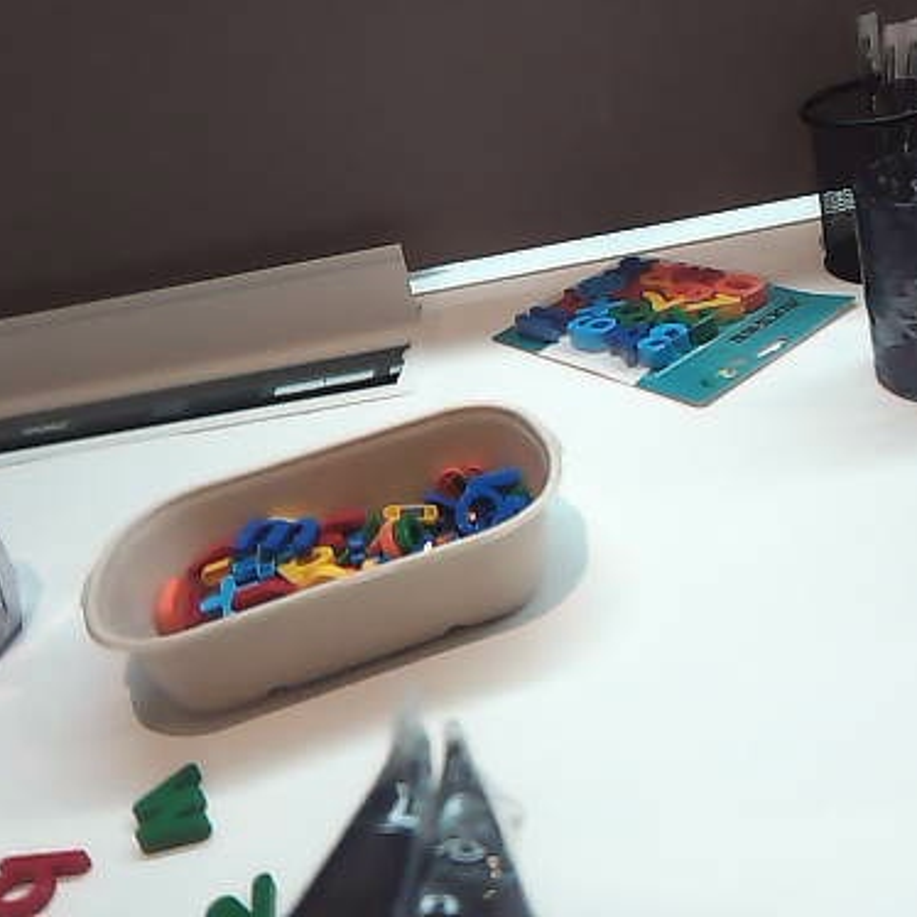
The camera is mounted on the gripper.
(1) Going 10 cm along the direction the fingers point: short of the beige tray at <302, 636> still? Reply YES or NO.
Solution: YES
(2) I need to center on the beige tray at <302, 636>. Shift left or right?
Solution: Left
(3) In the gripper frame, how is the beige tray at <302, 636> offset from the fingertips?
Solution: Left: 8.0 cm / down: 22.6 cm / forward: 22.2 cm
